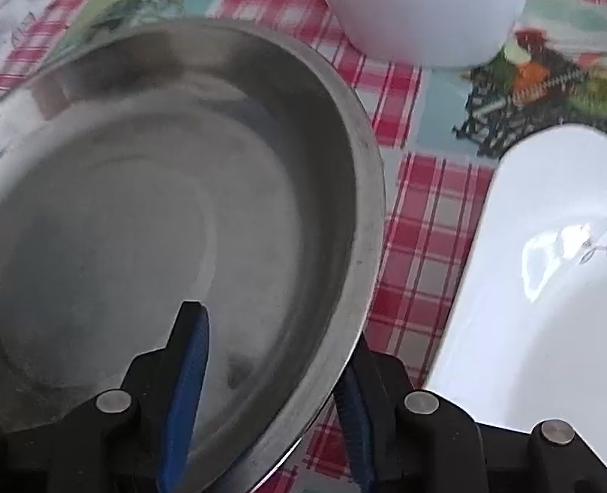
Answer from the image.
Please compare pixel (425, 473) and pixel (457, 258) and say which is nearer to the camera. -> Pixel (425, 473), by the look of it.
Is the camera more than 4 centimetres away from pixel (193, 369)? Yes or no? -> Yes
Find the distance between pixel (170, 396) and the camera. -> 8.3 centimetres from the camera.
Find the depth of pixel (446, 106). -> Its depth is about 18.5 centimetres.
How far is pixel (484, 309) from where the picture was taken? -> 13.2 centimetres or so.
Depth of pixel (253, 333) from the viewer? -> Somewhere near 14.6 centimetres.
